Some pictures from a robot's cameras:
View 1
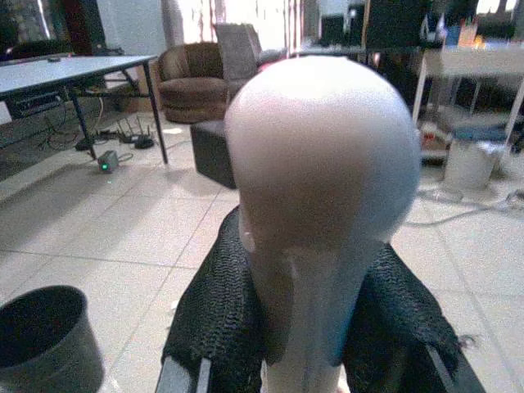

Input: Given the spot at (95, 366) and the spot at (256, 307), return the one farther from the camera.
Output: spot at (95, 366)
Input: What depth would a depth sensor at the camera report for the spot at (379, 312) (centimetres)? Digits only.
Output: 6.2
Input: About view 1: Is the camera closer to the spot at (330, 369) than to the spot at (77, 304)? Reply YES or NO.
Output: YES
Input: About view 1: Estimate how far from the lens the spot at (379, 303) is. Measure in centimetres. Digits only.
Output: 6.2
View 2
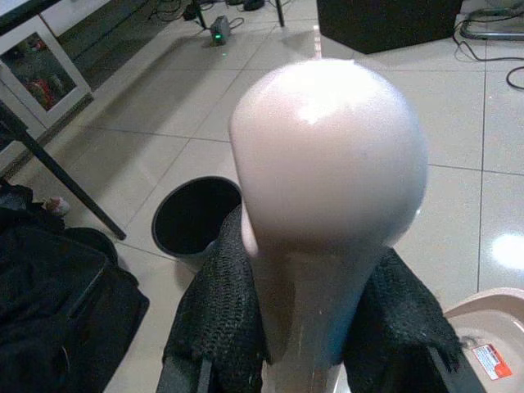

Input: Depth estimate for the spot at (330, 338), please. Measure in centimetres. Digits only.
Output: 6.4
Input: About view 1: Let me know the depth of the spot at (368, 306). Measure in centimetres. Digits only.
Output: 6.4
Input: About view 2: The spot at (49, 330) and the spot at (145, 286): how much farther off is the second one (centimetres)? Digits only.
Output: 30.8
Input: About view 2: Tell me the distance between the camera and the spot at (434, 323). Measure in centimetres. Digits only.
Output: 6.1
